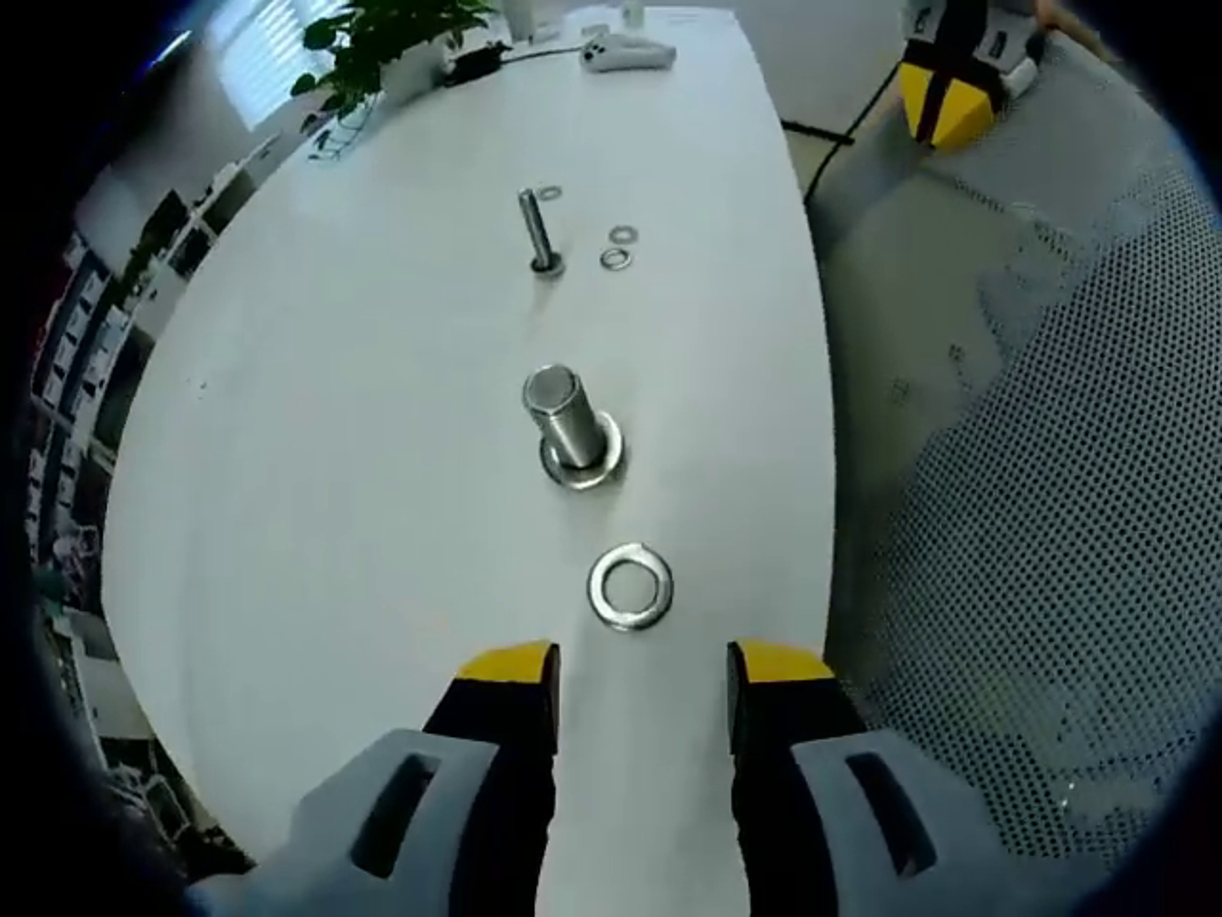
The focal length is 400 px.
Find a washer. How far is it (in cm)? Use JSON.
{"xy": [634, 553], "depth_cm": 17.0}
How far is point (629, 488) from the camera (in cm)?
18.0
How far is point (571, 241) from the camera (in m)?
0.234
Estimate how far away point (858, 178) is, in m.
0.200
